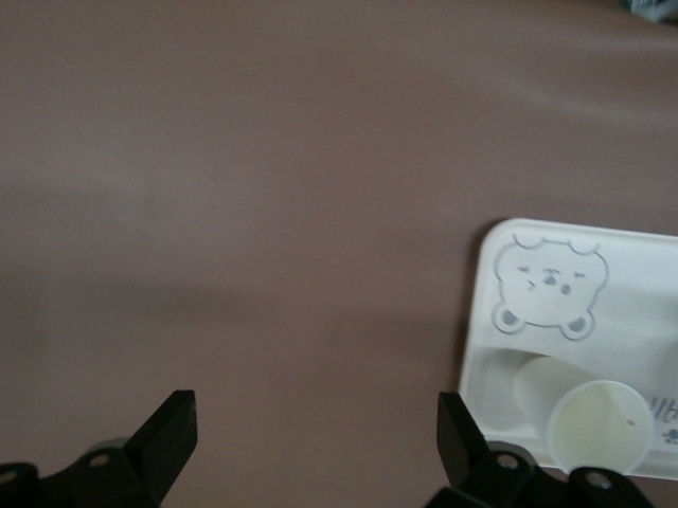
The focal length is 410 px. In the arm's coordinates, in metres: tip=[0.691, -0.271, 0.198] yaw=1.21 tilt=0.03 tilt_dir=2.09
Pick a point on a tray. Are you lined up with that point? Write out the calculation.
Tray: pixel (636, 319)
Where the gripper would land: (327, 313)
Error right in the picture ~ 0.280 m
Error up in the picture ~ -0.011 m
Picture right, in the arm's axes = (cos(yaw), sin(yaw)) = (cos(1.21), sin(1.21)) = (0.353, 0.936)
Picture up, in the arm's axes = (-sin(yaw), cos(yaw)) = (-0.936, 0.353)
Move = error right * picture right + error up * picture up = 0.280 * (0.353, 0.936) + (-0.011) * (-0.936, 0.353) = (0.109, 0.258) m
Target = tip + move = (0.691, -0.271) + (0.109, 0.258) = (0.800, -0.013) m
Length of the move = sqrt(0.109**2 + 0.258**2) = 0.280 m
Lined up (within 0.02 m)? 0.280 >= 0.02, so no
